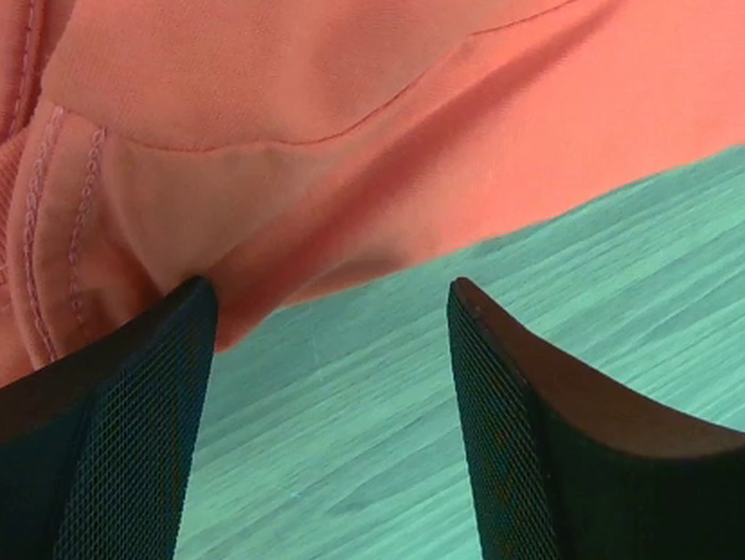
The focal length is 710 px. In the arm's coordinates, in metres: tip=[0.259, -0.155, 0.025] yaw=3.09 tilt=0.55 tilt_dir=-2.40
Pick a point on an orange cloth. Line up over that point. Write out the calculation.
Orange cloth: at (288, 33)
Where the gripper would land: (312, 273)
Gap right in the image ≈ -0.004 m
Gap up in the image ≈ 0.055 m
Image right, in the arm's axes = (cos(yaw), sin(yaw)) = (cos(3.09), sin(3.09)) = (-0.999, 0.052)
Image up, in the arm's axes = (-sin(yaw), cos(yaw)) = (-0.052, -0.999)
Move = gap right × image right + gap up × image up = -0.004 × (-0.999, 0.052) + 0.055 × (-0.052, -0.999) = (0.001, -0.055) m
Goal = tip + move = (0.259, -0.155) + (0.001, -0.055) = (0.260, -0.210) m
Distance to move = √(0.001² + (-0.055)²) = 0.055 m
Already lined up (within 0.02 m)? 0.055 ≥ 0.02, so no
